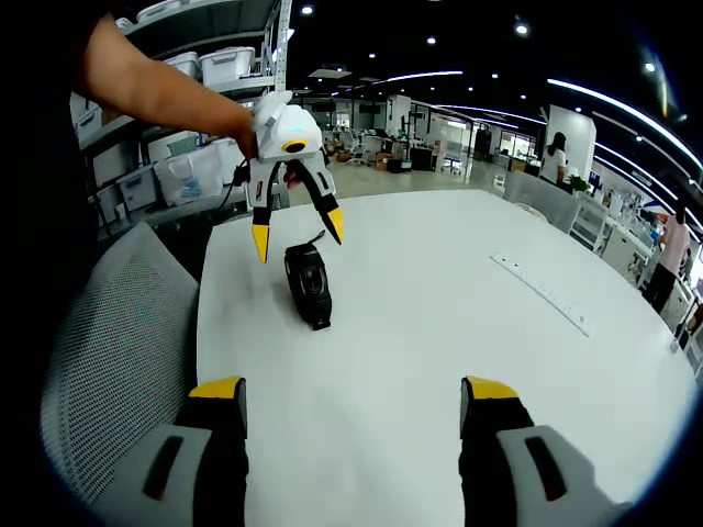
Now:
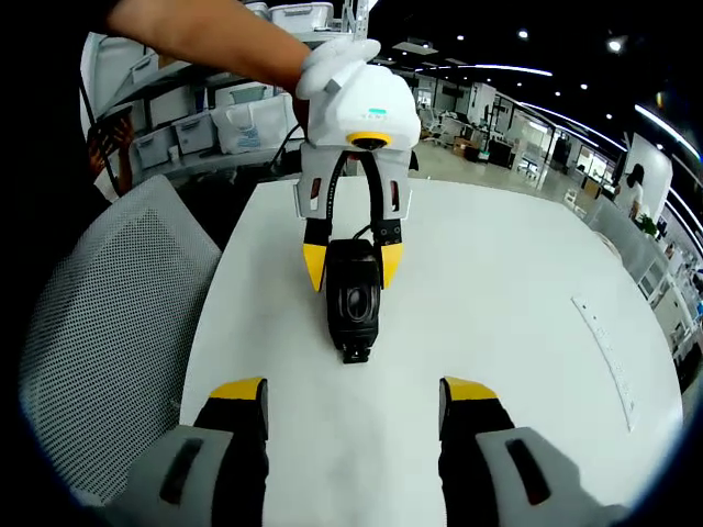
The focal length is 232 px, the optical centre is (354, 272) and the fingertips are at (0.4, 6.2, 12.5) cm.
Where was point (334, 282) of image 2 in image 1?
[293, 271]
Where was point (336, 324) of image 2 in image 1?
[303, 305]
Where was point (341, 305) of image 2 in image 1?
[302, 286]
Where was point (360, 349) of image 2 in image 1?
[323, 317]
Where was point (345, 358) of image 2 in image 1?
[314, 327]
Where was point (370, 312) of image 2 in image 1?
[322, 286]
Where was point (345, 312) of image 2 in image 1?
[306, 289]
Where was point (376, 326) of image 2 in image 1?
[329, 297]
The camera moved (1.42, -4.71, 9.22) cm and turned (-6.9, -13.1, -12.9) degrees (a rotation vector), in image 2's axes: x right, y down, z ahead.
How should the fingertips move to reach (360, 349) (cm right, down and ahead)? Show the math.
Match in image 1: (323, 317)
Lens distortion: small
Without the rotation = (323, 317) rotated by (6.9, 13.1, 12.9) degrees = (370, 286)
Parallax in y = 286 - 349 = -63 px
Pixels from centre = 286 - 272 = 14 px
Depth = (focal length × move down - pixels from centre × move ahead) / parallax = (232 × (-4.71) - 14 × 9.22) / (-63) = (-1092.72 - 129.08) / (-63) = -1221.8 / (-63) = 19.4 cm
Right of the camera ≈ 0.5 cm
Down from the camera ≈ 6.8 cm
Offset = (right, down, depth) - fingertips = (0.5, 6.8, 19.4) - (0.4, 6.2, 12.5) = (0.1, 0.6, 6.9) cm
If I closed now, would that point be between the fingertips? no
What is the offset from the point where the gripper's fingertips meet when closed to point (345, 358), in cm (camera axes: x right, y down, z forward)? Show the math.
Match in image 1: (314, 327)
Lens distortion: small
Without the rotation = (314, 327) rotated by (6.9, 13.1, 12.9) degrees = (360, 294)
Parallax in y = 294 - 358 = -64 px
Pixels from centre = 294 - 272 = 22 px
Depth = (focal length × move down - pixels from centre × move ahead) / parallax = (232 × (-4.71) - 22 × 9.22) / (-64) = (-1092.72 - 202.84) / (-64) = -1295.56 / (-64) = 20.2 cm
Right of the camera ≈ -0.8 cm
Down from the camera ≈ 7.9 cm
Offset = (right, down, depth) - fingertips = (-0.8, 7.9, 20.2) - (0.4, 6.2, 12.5) = (-1.2, 1.7, 7.7) cm
If I closed now, would that point be between the fingertips? no
